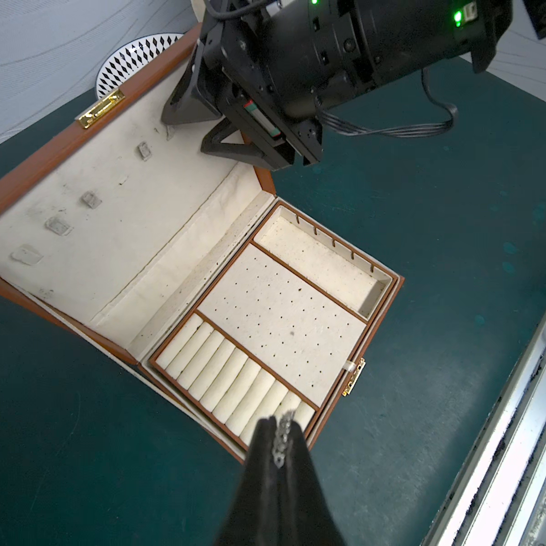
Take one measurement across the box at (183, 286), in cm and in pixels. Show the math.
Real span ≈ 27.5 cm
Edges: (59, 134), (312, 444)
Span in pixels = √((312 − 59)² + (444 − 134)²) = 400 px
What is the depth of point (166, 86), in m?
0.219
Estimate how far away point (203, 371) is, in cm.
28.6
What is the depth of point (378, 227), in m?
0.419
